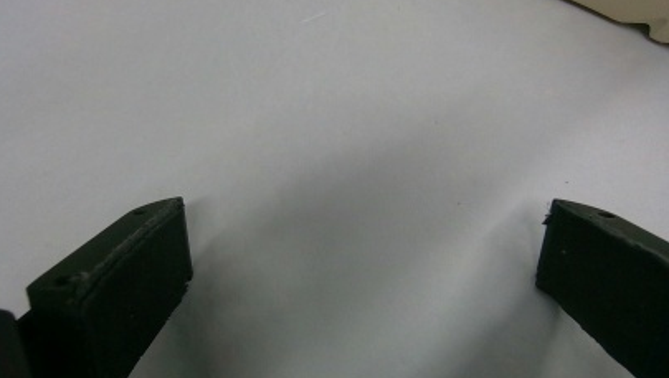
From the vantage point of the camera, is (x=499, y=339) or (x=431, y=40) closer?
(x=499, y=339)

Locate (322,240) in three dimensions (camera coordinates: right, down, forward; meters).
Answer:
(-0.004, 0.016, 0.109)

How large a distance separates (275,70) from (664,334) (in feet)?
0.425

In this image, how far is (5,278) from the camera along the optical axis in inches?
4.07

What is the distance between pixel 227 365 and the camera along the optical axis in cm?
9.5

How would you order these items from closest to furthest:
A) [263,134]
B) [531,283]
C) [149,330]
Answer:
[149,330] < [531,283] < [263,134]

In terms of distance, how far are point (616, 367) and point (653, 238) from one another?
0.035 m

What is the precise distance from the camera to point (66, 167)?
11.8 cm

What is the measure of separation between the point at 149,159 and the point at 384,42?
0.324 feet

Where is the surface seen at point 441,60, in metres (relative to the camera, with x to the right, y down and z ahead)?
(0.042, -0.050, 0.139)

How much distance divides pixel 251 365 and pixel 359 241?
0.045m

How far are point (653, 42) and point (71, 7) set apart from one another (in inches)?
9.37

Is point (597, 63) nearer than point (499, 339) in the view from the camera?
No

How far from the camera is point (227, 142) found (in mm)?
123

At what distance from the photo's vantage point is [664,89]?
0.441ft

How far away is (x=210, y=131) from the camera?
0.125m

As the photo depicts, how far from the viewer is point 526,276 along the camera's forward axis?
97 millimetres

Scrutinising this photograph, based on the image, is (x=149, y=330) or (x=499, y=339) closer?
(x=149, y=330)

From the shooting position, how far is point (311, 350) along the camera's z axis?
0.097m

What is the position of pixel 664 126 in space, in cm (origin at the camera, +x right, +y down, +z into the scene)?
(11.8, -2.2, 12.8)

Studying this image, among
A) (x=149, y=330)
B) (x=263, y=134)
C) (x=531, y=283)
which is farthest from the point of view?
(x=263, y=134)

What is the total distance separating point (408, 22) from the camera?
147mm

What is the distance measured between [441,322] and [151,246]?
0.077 m
